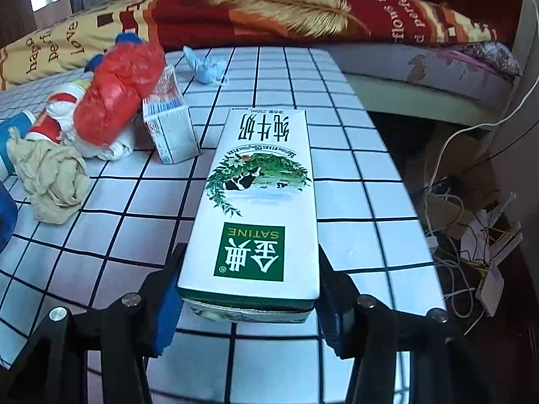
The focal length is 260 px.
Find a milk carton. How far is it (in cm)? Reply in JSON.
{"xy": [250, 264], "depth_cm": 9.5}
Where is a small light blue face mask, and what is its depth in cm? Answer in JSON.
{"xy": [210, 70], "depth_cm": 30.9}
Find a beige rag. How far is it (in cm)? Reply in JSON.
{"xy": [52, 172], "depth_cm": 17.0}
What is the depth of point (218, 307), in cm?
9.2
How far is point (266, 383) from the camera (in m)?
0.100
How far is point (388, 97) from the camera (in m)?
0.572
